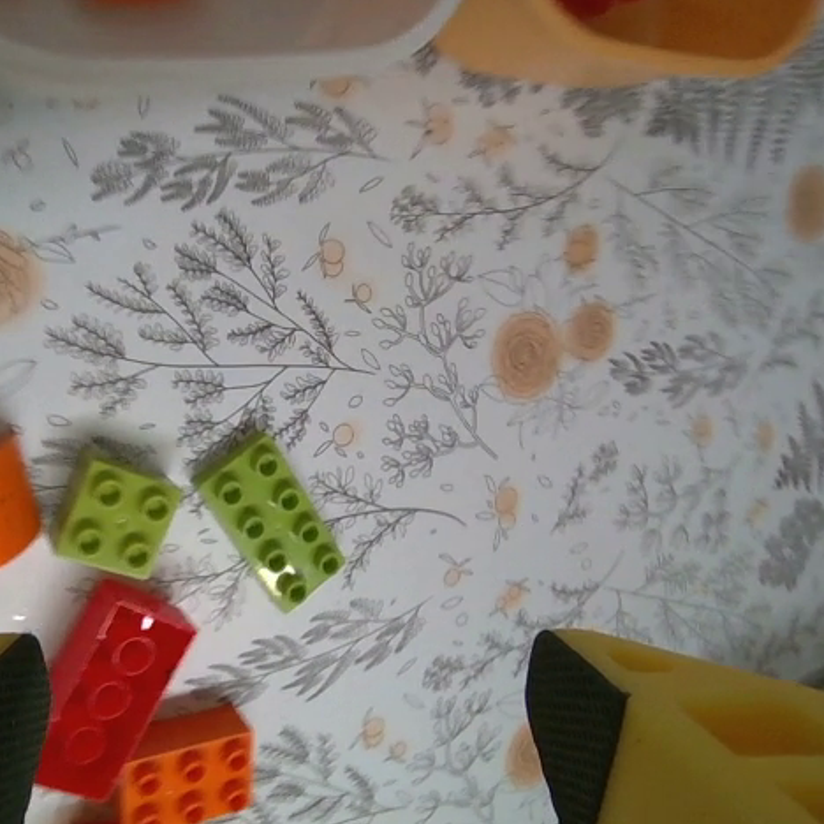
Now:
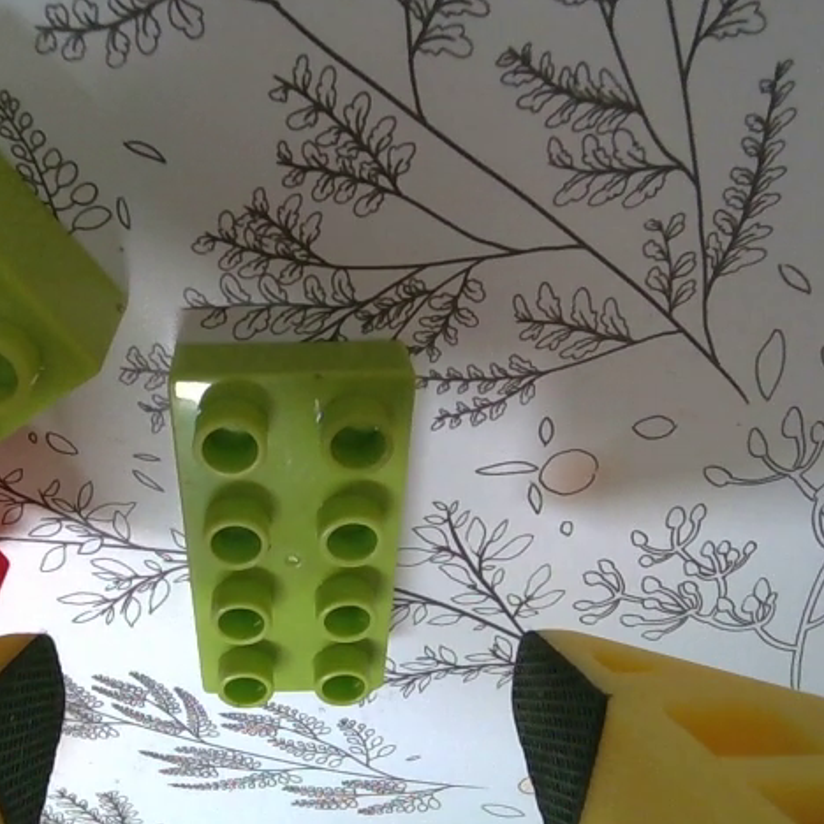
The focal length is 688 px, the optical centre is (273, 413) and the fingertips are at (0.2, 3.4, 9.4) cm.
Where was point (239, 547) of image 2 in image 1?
[256, 530]
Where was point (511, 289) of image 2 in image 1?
[277, 392]
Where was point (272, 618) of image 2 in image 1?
[286, 555]
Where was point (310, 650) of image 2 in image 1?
[308, 557]
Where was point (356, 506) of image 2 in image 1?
[283, 486]
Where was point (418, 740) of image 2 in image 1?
[388, 588]
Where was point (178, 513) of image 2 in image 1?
[227, 542]
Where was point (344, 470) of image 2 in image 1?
[269, 477]
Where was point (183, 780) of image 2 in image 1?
[310, 693]
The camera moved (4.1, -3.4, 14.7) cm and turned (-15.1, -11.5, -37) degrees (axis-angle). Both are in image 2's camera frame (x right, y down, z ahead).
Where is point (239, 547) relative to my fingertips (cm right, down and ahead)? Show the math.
In image 1: (256, 530)
Lens distortion: small
With the camera's turn undone = (256, 530) rotated by (15.1, 11.5, 37) degrees = (376, 369)
Disparity in y = 369 - 547 = -178 px
Pixels from centre = 369 - 413 = -44 px
Depth = (focal length · move down - pixels from centre · move ahead) / disparity = (688 · (-3.4) - (-44) · 14.7) / (-178) = (-2339.2 - (-646.8)) / (-178) = -1692.4 / (-178) = 9.5 cm
Right of the camera = (x - centre x) · depth / focal length = (239 - 273) · 9.5 / 688 = -0.5 cm
Down from the camera = (y - centre y) · depth / focal length = (547 - 413) · 9.5 / 688 = 1.9 cm
Offset = (right, down, depth) - fingertips = (-0.5, 1.9, 9.5) - (0.2, 3.4, 9.4) = (-0.7, -1.5, 0.1) cm
If I closed now, would that point be between the fingertips? maybe
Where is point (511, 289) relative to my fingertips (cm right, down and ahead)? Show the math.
In image 1: (277, 392)
Lens distortion: small, but the point shifts too little to triangulate reliably
Depth ≈ 9.0 cm
Right of the camera = (x - centre x) · depth / focal length = (511 - 273) · 9.0 / 688 = 3.1 cm
Down from the camera = (y - centre y) · depth / focal length = (289 - 413) · 9.0 / 688 = -1.6 cm
Offset = (right, down, depth) - fingertips = (3.1, -1.6, 9.0) - (0.2, 3.4, 9.4) = (2.9, -5.0, -0.4) cm
If I closed now, would that point be between the fingertips? no
